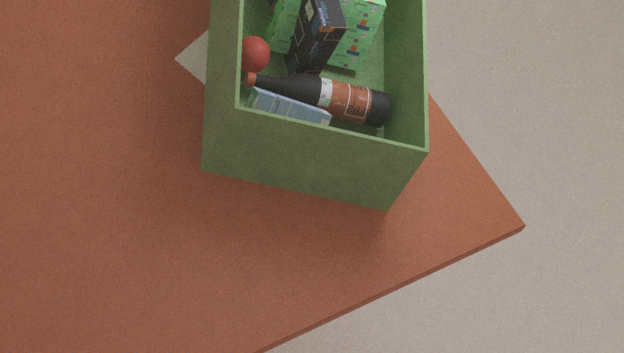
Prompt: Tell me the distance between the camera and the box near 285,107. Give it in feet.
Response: 13.4

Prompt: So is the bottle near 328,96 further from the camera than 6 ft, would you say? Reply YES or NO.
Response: YES

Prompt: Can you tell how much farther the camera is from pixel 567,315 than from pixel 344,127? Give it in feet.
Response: 3.9

